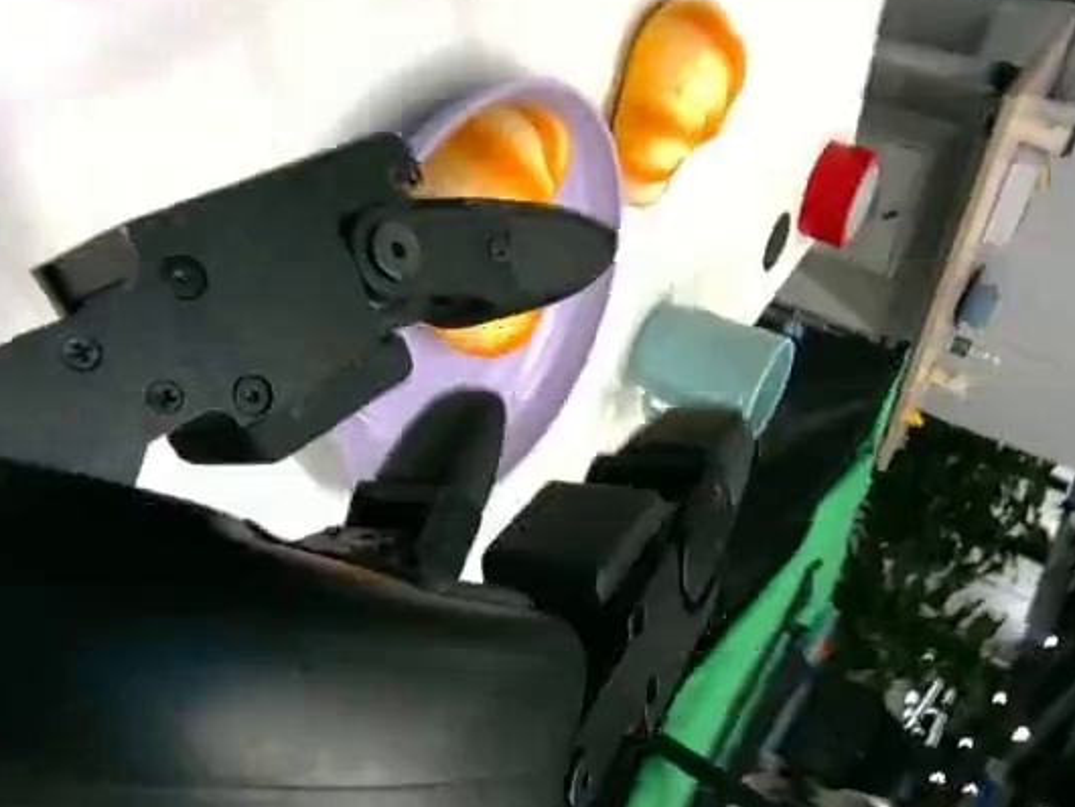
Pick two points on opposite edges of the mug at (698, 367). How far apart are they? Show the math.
Physical size ~ 11.6 cm
Edges: (633, 346), (782, 394)
Size in the image = sqrt((782 - 633)**2 + (394 - 346)**2) = 157 px
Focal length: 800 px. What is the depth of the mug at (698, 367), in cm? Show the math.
Distance from the camera = focal length * physical size / size in the image = 800 * 11.6 / 157 = 59.1 cm
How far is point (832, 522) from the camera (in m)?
1.218
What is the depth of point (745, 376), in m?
0.531
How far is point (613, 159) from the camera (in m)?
0.378
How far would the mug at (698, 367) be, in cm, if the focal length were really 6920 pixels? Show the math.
Distance from the camera = focal length * physical size / size in the image = 6920 * 11.6 / 157 = 511.3 cm
